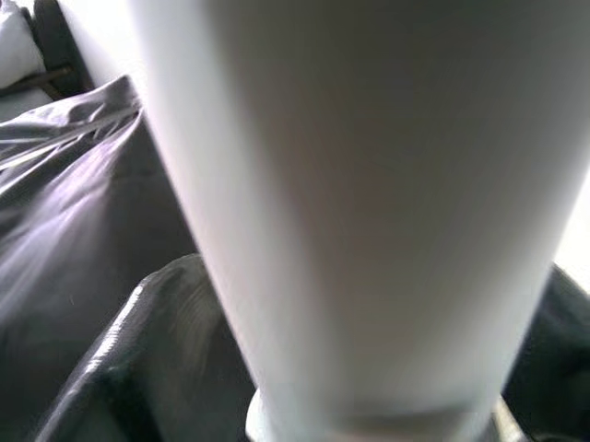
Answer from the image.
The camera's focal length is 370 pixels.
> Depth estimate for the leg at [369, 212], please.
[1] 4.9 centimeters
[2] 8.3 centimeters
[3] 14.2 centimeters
[1] 4.9 centimeters
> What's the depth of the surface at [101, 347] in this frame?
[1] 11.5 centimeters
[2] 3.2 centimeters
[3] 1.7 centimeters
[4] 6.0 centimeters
[4] 6.0 centimeters
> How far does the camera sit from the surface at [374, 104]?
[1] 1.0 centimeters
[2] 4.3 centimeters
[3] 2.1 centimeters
[2] 4.3 centimeters
